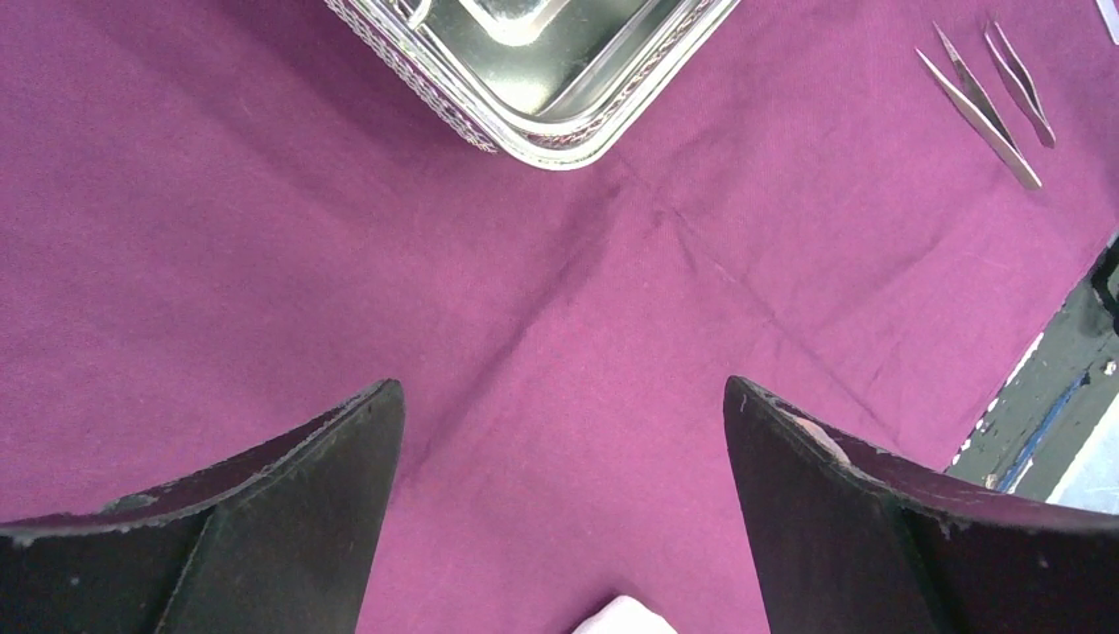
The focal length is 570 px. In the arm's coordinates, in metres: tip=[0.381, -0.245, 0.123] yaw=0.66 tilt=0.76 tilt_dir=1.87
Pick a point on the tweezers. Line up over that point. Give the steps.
Tweezers: pixel (969, 98)
Going straight down, the gripper lands at: (485, 319)
Gap right in the image ≈ 0.280 m
Gap up in the image ≈ 0.108 m
Image right, in the arm's axes = (cos(yaw), sin(yaw)) = (cos(0.66), sin(0.66)) = (0.790, 0.613)
Image up, in the arm's axes = (-sin(yaw), cos(yaw)) = (-0.613, 0.790)
Move = gap right * image right + gap up * image up = 0.280 * (0.790, 0.613) + 0.108 * (-0.613, 0.790) = (0.155, 0.257) m
New position = tip + move = (0.381, -0.245) + (0.155, 0.257) = (0.536, 0.012) m
Distance to move = sqrt(0.155^2 + 0.257^2) = 0.300 m
Lined up already (within 0.02 m)? 0.300 >= 0.02, so no
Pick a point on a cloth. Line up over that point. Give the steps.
Cloth: pixel (273, 250)
Going straight down, the gripper lands at: (485, 319)
Gap right in the image ≈ -0.080 m
Gap up in the image ≈ 0.033 m
Image right, in the arm's axes = (cos(yaw), sin(yaw)) = (cos(0.66), sin(0.66)) = (0.790, 0.613)
Image up, in the arm's axes = (-sin(yaw), cos(yaw)) = (-0.613, 0.790)
Move = gap right * image right + gap up * image up = -0.080 * (0.790, 0.613) + 0.033 * (-0.613, 0.790) = (-0.083, -0.023) m
New position = tip + move = (0.381, -0.245) + (-0.083, -0.023) = (0.298, -0.268) m
Distance to move = sqrt((-0.083)^2 + (-0.023)^2) = 0.086 m
Lined up already (within 0.02 m)? 0.086 >= 0.02, so no
